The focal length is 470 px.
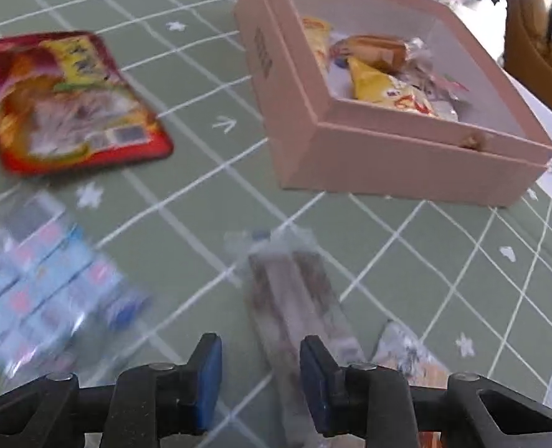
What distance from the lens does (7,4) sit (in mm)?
283

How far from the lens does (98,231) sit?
0.208 metres

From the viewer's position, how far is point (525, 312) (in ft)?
0.921

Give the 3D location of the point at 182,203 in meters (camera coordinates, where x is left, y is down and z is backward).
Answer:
(0.048, -0.010, -0.235)

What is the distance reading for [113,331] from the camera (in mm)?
183

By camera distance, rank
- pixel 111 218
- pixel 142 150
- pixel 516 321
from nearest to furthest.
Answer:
1. pixel 111 218
2. pixel 142 150
3. pixel 516 321

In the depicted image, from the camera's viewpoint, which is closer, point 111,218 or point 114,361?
point 114,361

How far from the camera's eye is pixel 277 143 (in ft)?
0.894

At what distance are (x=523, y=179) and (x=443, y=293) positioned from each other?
0.122 meters

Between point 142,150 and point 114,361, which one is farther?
point 142,150

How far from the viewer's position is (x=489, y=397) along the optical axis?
84mm

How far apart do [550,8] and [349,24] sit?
1895 millimetres

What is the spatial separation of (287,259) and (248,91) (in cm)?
13.3

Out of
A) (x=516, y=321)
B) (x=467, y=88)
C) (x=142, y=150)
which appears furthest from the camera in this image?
(x=467, y=88)

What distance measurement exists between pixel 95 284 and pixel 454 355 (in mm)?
190

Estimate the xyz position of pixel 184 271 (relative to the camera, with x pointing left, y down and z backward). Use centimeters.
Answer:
(4.2, 2.2, -21.3)

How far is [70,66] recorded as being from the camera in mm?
241

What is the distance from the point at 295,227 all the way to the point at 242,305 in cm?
5.9

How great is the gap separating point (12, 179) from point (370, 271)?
0.640ft

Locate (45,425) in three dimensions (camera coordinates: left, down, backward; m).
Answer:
(0.040, 0.035, -0.069)

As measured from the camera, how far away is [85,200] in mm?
215

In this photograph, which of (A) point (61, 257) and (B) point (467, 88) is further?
(B) point (467, 88)

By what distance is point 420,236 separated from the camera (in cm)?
28.3
